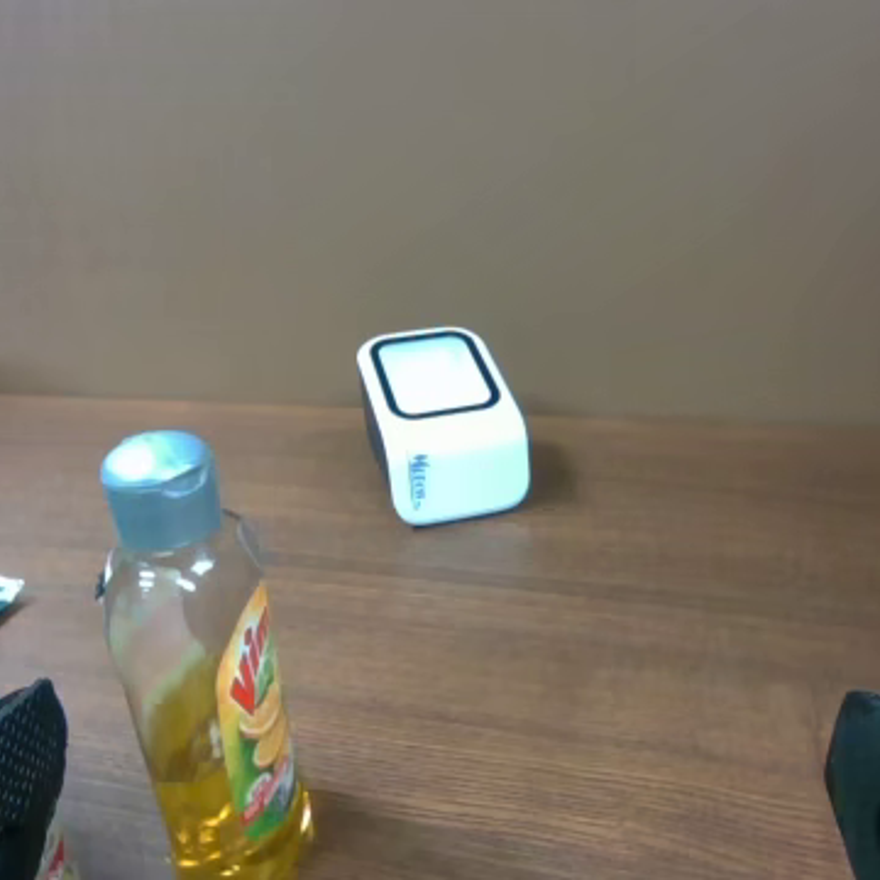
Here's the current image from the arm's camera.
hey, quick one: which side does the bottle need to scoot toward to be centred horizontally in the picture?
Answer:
Right.
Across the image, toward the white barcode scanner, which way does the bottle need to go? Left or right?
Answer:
Right.
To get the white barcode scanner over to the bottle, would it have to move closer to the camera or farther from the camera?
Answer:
Closer.
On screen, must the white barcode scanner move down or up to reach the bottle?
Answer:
Down.
